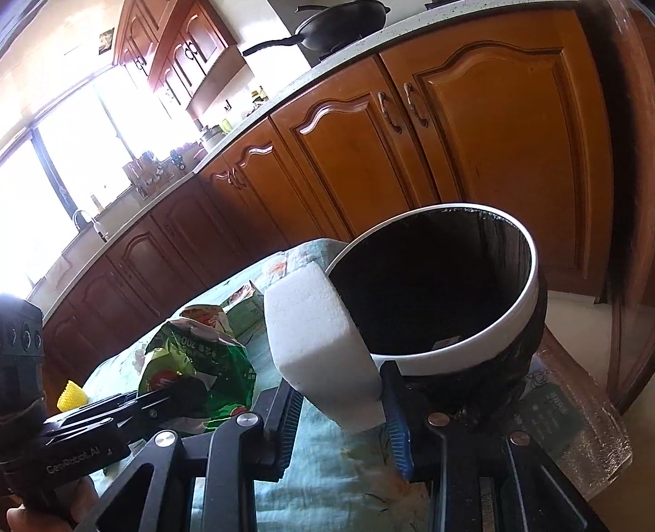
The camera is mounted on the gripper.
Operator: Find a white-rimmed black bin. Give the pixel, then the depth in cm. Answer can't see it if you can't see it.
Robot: column 532, row 278, 15.0 cm
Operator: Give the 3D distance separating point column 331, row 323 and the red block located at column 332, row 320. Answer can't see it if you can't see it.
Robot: can't see it
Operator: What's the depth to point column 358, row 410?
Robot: ~10.3 cm.
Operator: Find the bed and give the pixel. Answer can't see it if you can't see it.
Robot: can't see it
